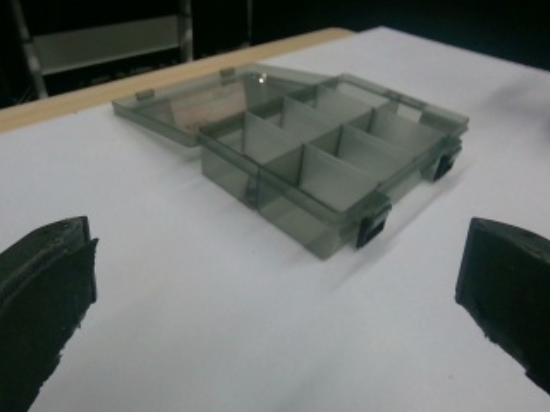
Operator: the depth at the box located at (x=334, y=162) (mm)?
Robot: Around 263 mm.
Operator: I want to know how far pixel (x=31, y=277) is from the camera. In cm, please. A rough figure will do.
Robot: Around 6 cm.
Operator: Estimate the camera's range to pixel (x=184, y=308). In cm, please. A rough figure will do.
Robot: Around 21 cm.
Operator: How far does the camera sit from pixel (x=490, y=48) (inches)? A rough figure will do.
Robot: Around 30 in.
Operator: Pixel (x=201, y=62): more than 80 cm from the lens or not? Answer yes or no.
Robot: No.
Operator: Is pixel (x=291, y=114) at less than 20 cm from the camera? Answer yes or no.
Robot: No.
